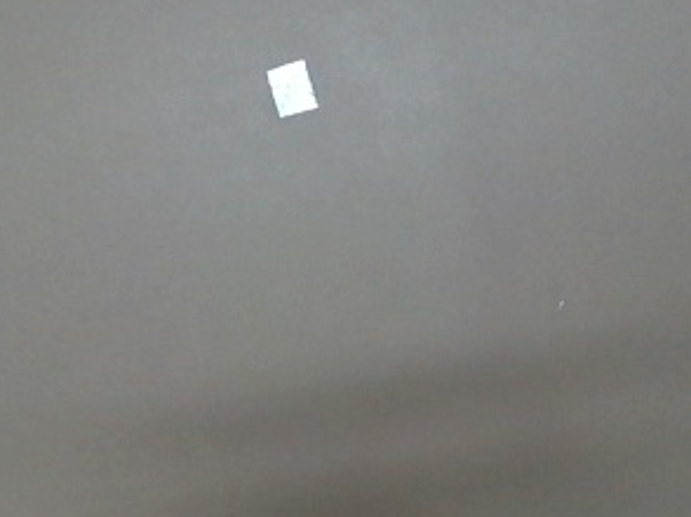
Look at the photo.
How far into the scene is pixel column 104, row 245, counting from the camera?
Depth: 56.7cm.

distance from camera to the small white scrap seen at column 290, row 90?
It's about 55.4cm away.

What depth would a depth sensor at the camera report for pixel column 356, row 337?
Approximately 56.6cm.

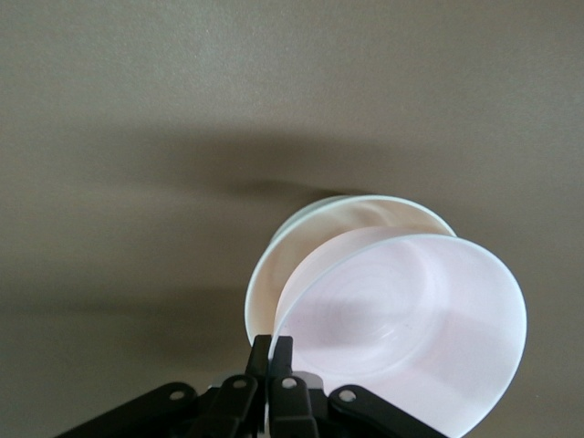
How far into the scene is the white bowl seen at column 269, row 275, counting from the camera?
Depth: 21.6cm.

distance from camera to pixel column 203, row 298?
It's about 22.7cm away.

What depth would a depth sensor at the camera report for the pink bowl seen at column 411, row 333?
Approximately 20.4cm.

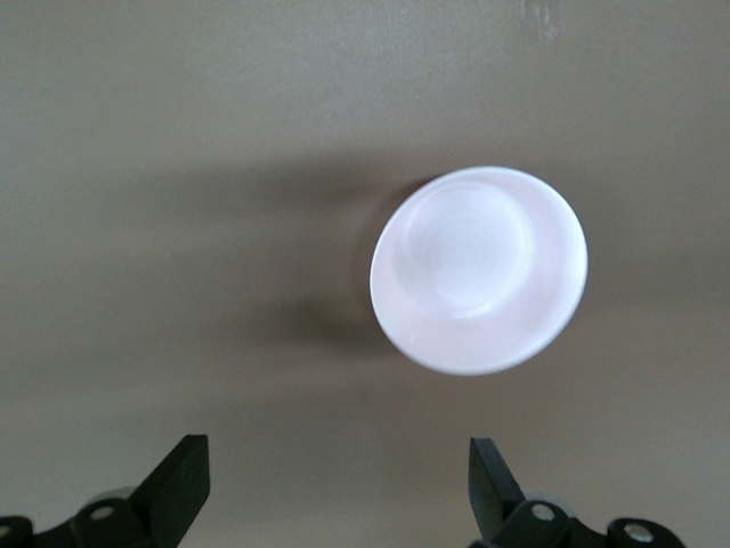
How far into the scene is the pink bowl seen at column 479, row 268, counting from the camera?
Depth: 29.5cm.

distance from camera to pixel column 163, row 210?
It's about 27.6cm away.

What depth would a depth sensor at the camera report for pixel column 350, row 428?
Approximately 34.4cm.

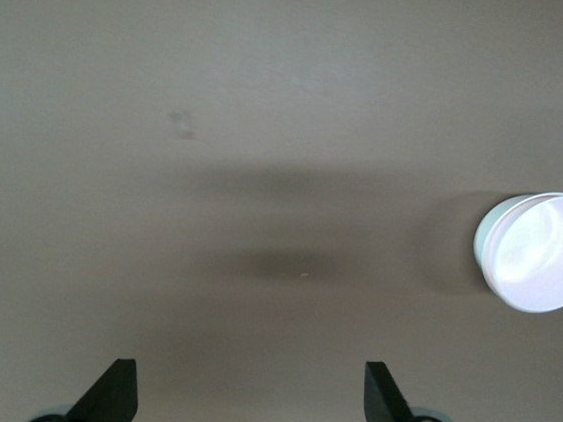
How far into the scene is the pink bowl seen at column 542, row 259, counting from the camera?
Depth: 42.8cm.

distance from camera to the white bowl seen at column 485, row 240?
It's about 40.9cm away.

What depth would a depth sensor at the camera report for pixel column 505, row 243?
Approximately 42.6cm.

